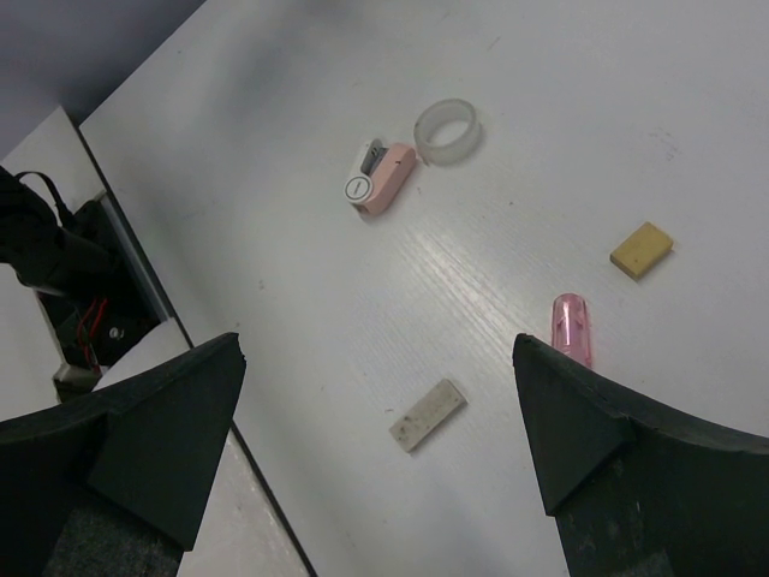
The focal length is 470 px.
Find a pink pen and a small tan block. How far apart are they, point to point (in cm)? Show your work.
Pink pen: pixel (570, 309), depth ≈ 31.2 cm
Small tan block: pixel (647, 245), depth ≈ 30.2 cm
Difference in the image plane ≈ 6.2 cm
Depth difference = 31.2 - 30.2 = 1.0 cm
Straight-line distance = √(difference in the image plane² + depth difference²) = √(6.2² + 1.0²) = 6.3 cm
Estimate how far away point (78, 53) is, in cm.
59.1
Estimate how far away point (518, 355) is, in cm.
14.5
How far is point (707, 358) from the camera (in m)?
0.280
